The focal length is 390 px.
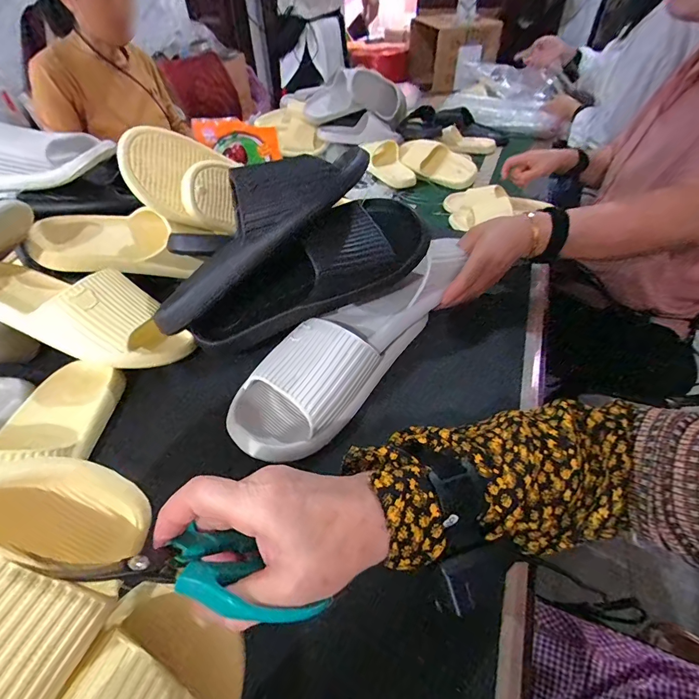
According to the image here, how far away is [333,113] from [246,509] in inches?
53.64

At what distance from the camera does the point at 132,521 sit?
0.213 metres

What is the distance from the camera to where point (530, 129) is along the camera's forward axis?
136.5 cm

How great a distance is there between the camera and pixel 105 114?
1.147 m

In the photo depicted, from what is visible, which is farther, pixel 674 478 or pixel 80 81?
pixel 80 81

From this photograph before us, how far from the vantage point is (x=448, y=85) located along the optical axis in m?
2.334

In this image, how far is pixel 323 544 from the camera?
21.1 cm

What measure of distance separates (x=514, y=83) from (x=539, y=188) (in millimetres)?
1169

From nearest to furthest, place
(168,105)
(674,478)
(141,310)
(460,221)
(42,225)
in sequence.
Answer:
(674,478), (141,310), (42,225), (460,221), (168,105)

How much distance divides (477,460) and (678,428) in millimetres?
137

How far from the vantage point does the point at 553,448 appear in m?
0.287

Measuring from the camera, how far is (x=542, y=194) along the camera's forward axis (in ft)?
3.488

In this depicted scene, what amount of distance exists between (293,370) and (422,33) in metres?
2.479

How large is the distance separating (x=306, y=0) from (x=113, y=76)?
4.181ft

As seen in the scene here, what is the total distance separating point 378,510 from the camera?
23.2 cm

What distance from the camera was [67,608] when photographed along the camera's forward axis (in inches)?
6.79

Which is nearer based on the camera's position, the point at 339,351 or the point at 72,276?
the point at 339,351

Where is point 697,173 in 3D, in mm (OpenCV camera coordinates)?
(461, -233, 517)

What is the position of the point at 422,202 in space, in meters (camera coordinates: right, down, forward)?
(0.187, -0.378, 1.001)

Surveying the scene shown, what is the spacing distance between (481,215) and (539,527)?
78.8cm

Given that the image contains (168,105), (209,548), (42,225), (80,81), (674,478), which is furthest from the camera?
(168,105)

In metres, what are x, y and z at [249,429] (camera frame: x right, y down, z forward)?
(-0.092, 0.073, 0.357)

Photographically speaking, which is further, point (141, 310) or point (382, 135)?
point (382, 135)
